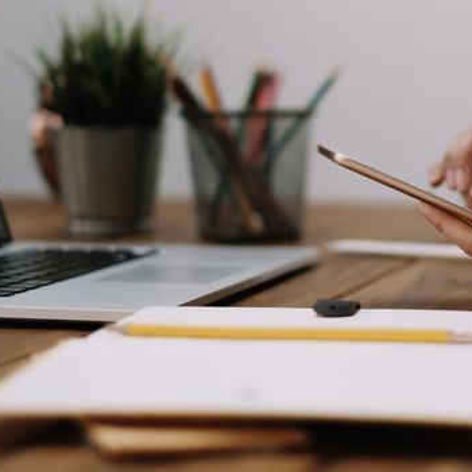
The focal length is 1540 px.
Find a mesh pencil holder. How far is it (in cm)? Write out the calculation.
Position in the image: (248, 173)
Edge pixels: (246, 111), (251, 240)
Apparent span = √((251 - 246)² + (240 - 111)²) = 129 px
Physical span ≈ 10.6 cm
Distance = focal length × physical span / apparent span = 1540 × 10.6 / 129 = 126.5 cm
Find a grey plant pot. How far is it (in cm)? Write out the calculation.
Position in the image: (108, 178)
Edge pixels: (104, 128), (112, 235)
Apparent span = √((112 - 104)² + (235 - 128)²) = 107 px
Physical span ≈ 9.0 cm
Distance = focal length × physical span / apparent span = 1540 × 9.0 / 107 = 129.5 cm
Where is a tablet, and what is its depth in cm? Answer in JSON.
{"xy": [401, 186], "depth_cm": 91.6}
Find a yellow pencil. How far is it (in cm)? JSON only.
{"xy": [309, 332], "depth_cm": 78.4}
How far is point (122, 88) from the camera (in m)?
1.29
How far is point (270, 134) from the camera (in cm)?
125.7
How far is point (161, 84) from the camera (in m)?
1.31
